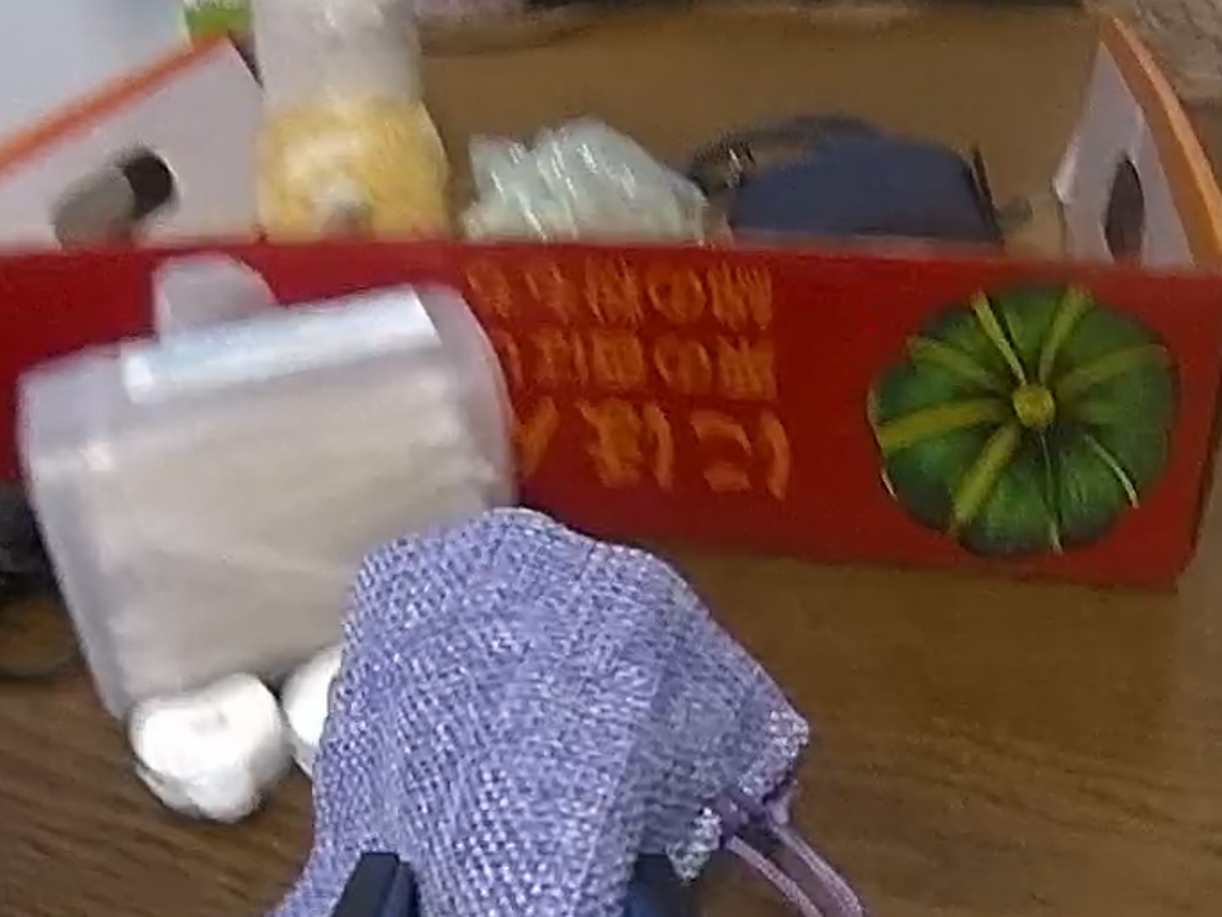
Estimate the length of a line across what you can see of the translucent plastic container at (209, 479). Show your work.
Physical size: about 8.4 cm
Opposite edges: (48, 549), (507, 423)
Size in the image = sqrt((507 - 48)^2 + (549 - 423)^2) = 476 px
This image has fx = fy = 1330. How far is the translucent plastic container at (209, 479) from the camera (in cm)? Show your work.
Depth = focal length * physical size / size in the image = 1330 * 8.4 / 476 = 23.5 cm
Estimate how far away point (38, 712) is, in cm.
25.9
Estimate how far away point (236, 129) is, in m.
0.470
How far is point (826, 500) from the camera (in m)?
0.262
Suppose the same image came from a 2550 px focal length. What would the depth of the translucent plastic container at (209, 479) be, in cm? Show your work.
Depth = focal length * physical size / size in the image = 2550 * 8.4 / 476 = 45.0 cm
